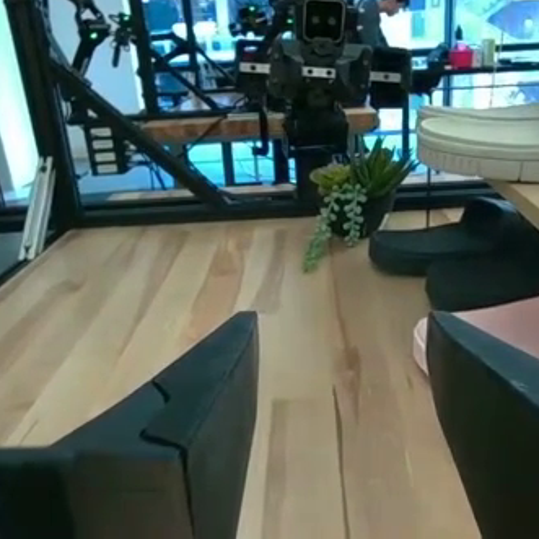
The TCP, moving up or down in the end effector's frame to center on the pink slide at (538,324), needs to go 6 in down.
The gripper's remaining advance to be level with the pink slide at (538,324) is 11 in.
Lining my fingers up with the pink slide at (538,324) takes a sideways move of 7 in right.
